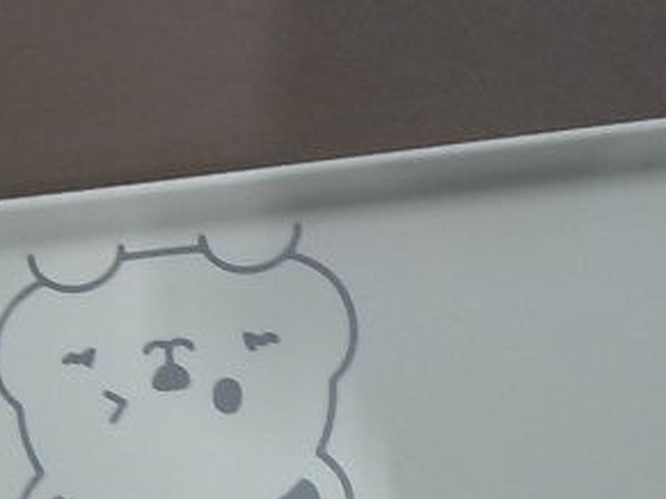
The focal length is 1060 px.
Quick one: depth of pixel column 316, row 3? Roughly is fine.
29 cm

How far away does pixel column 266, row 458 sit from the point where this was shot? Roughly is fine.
28 cm

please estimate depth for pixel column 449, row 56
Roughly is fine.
28 cm

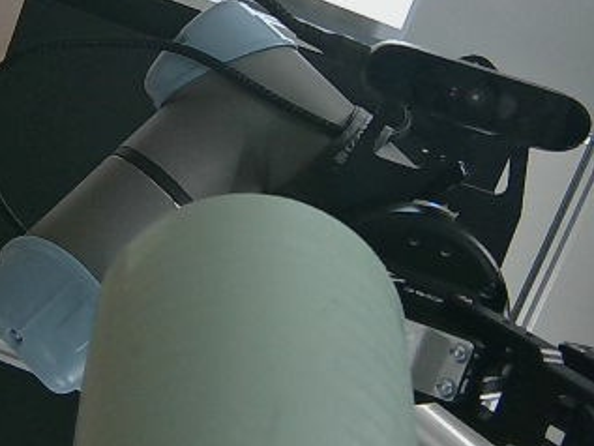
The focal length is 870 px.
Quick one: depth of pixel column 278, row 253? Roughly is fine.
23 cm

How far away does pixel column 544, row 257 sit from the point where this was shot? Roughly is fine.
147 cm

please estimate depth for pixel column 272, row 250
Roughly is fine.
23 cm

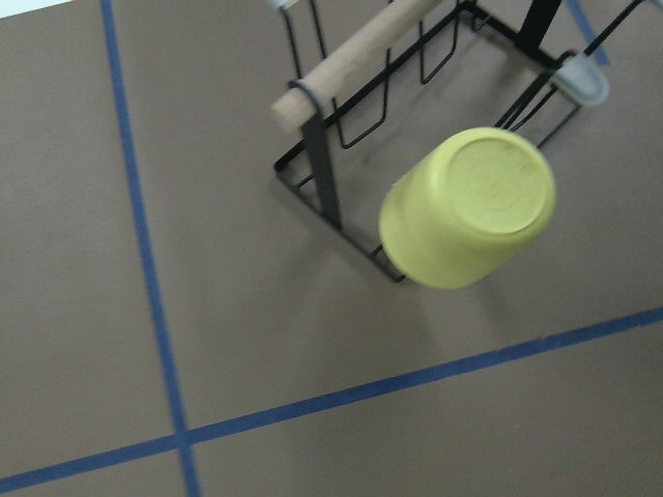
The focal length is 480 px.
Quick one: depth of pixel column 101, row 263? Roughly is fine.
37 cm

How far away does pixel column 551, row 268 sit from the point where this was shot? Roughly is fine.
36 cm

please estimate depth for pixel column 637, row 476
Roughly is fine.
32 cm

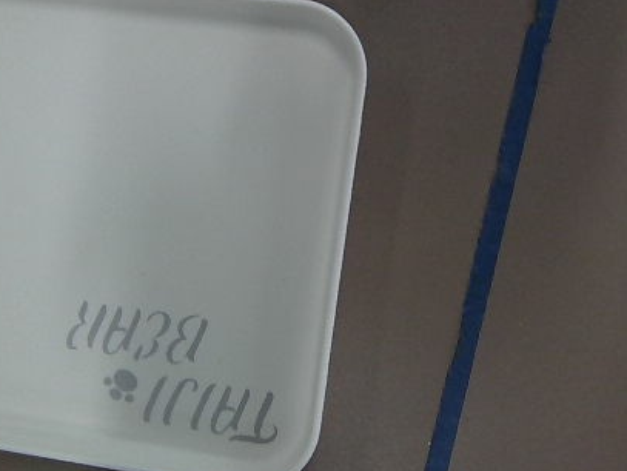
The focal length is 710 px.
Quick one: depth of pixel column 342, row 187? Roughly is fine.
32 cm

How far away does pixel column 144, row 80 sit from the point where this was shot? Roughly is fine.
33 cm

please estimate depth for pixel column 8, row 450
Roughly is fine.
34 cm

